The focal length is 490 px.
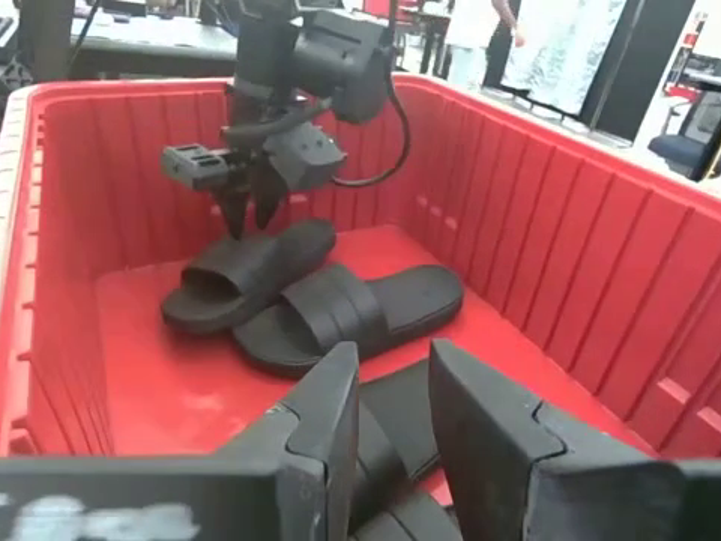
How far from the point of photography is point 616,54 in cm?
434.1

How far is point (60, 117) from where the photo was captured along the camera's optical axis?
0.431 m

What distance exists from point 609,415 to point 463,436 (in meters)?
0.396

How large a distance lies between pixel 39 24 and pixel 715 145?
3.307 meters

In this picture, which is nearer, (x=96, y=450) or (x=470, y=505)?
(x=470, y=505)

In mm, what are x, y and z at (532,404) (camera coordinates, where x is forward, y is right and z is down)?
(74, 26, 20)

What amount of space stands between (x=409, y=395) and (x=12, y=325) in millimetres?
279

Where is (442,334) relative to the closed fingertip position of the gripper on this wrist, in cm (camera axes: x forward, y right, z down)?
(38.3, 7.4, 4.4)

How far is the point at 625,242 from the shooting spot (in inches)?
15.05

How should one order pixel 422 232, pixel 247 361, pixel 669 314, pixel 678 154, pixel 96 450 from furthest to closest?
pixel 678 154, pixel 422 232, pixel 247 361, pixel 669 314, pixel 96 450

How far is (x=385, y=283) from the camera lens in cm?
51.5

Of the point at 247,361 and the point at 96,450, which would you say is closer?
the point at 96,450

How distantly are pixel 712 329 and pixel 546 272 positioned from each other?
145 mm

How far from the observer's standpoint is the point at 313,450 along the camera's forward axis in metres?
0.060

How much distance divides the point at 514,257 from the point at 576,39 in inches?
202.85

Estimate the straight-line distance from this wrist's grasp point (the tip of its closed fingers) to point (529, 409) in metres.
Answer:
0.040

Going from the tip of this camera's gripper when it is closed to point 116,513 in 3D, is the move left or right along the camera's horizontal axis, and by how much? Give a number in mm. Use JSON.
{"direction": "left", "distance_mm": 27}

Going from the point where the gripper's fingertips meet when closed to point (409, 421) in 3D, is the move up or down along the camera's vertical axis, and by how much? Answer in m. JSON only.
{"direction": "down", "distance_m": 0.094}

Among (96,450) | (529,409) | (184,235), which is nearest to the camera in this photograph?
(529,409)

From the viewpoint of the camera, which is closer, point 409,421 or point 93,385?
point 93,385

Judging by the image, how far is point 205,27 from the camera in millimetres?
1291

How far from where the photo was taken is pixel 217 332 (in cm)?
47.1

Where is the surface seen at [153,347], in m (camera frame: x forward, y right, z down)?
(0.444, -0.190, 0.071)

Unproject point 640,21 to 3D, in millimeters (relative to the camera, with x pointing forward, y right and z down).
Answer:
(4110, 2331, -2070)

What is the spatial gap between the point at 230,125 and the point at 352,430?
40.4 centimetres

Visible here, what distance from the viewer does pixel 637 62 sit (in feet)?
13.655

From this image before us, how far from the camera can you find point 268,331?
1.465 feet
